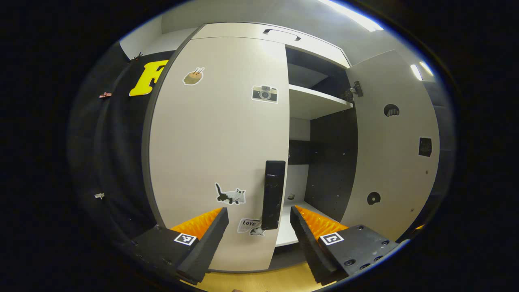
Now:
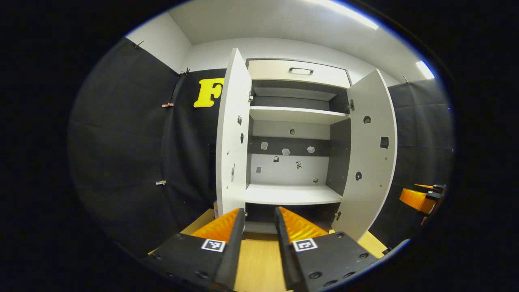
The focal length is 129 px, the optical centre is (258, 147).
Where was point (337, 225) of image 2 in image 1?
hidden
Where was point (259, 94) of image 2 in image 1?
hidden
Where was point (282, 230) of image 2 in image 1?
on the gripper
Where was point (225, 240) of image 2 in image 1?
on the gripper
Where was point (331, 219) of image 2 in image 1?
hidden
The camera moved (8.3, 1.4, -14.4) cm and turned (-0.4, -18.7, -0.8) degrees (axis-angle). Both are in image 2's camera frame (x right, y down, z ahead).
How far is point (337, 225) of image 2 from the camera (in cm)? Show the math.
Match in image 1: hidden, so can't triangulate
Estimated depth ~ 41.0 cm
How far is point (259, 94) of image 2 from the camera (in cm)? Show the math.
Match in image 1: hidden, so can't triangulate
Estimated depth ~ 70.3 cm
